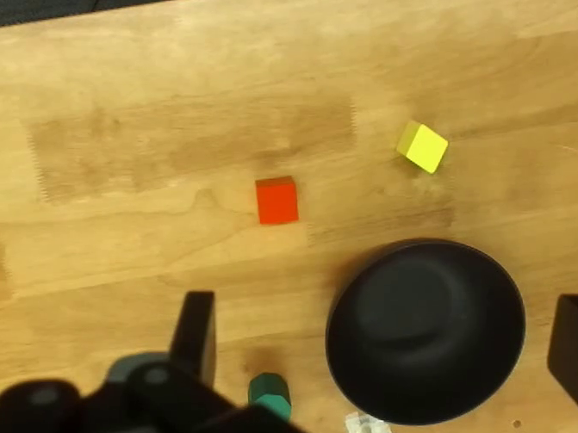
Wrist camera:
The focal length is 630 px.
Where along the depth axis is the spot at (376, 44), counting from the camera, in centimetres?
Close to 52.8 cm.

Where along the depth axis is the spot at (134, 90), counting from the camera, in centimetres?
Close to 52.0 cm.

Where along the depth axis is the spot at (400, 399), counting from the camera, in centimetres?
Close to 58.0 cm.

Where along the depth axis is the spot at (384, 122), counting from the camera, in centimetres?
Close to 54.5 cm.

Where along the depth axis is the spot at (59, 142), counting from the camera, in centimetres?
Close to 52.5 cm.

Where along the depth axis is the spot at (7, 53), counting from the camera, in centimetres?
Close to 50.4 cm.

